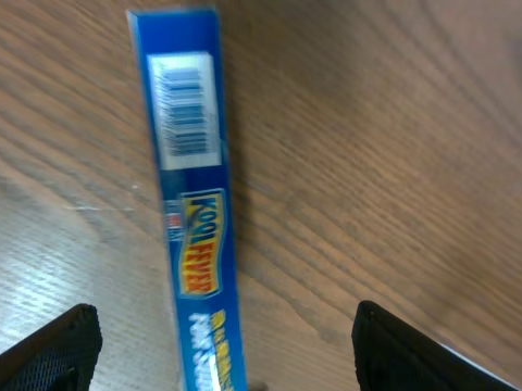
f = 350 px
The distance from the camera to the blue box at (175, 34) comes out to 4 in.
Seen from the hand camera, aiming at the blue box calls for a shift up.
To bring the tool in line with the blue box, nudge it left.
